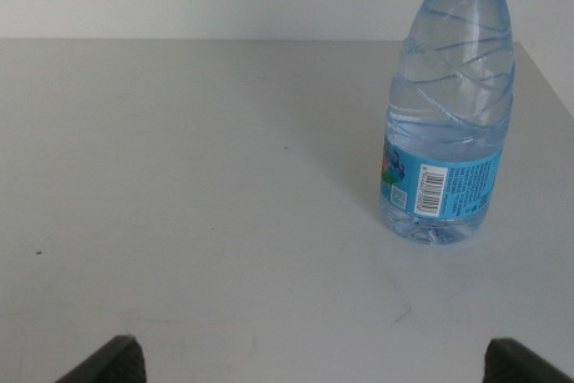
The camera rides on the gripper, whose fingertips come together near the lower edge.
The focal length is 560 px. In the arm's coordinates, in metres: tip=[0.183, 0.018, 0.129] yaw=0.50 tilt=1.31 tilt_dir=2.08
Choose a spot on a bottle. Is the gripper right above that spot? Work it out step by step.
Bottle: pixel (451, 105)
Spot straight below the gripper: below the image
Offset right in the image ~ 0.075 m
Offset up in the image ~ 0.193 m
Image right, in the arm's axes = (cos(yaw), sin(yaw)) = (cos(0.50), sin(0.50)) = (0.878, 0.479)
Image up, in the arm's axes = (-sin(yaw), cos(yaw)) = (-0.479, 0.878)
Move = offset right * image right + offset up * image up = 0.075 * (0.878, 0.479) + 0.193 * (-0.479, 0.878) = (-0.027, 0.205) m
Target = tip + move = (0.183, 0.018) + (-0.027, 0.205) = (0.156, 0.223) m
Distance to move = sqrt((-0.027)**2 + 0.205**2) = 0.207 m
Lined up (within 0.02 m)? 0.207 >= 0.02, so no
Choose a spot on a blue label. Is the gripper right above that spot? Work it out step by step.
Blue label: pixel (436, 189)
Spot straight below the gripper: below the image
Offset right in the image ~ 0.072 m
Offset up in the image ~ 0.185 m
Image right, in the arm's axes = (cos(yaw), sin(yaw)) = (cos(0.50), sin(0.50)) = (0.878, 0.479)
Image up, in the arm's axes = (-sin(yaw), cos(yaw)) = (-0.479, 0.878)
Move = offset right * image right + offset up * image up = 0.072 * (0.878, 0.479) + 0.185 * (-0.479, 0.878) = (-0.025, 0.197) m
Target = tip + move = (0.183, 0.018) + (-0.025, 0.197) = (0.158, 0.215) m
Distance to move = sqrt((-0.025)**2 + 0.197**2) = 0.199 m
Lined up (within 0.02 m)? 0.199 >= 0.02, so no
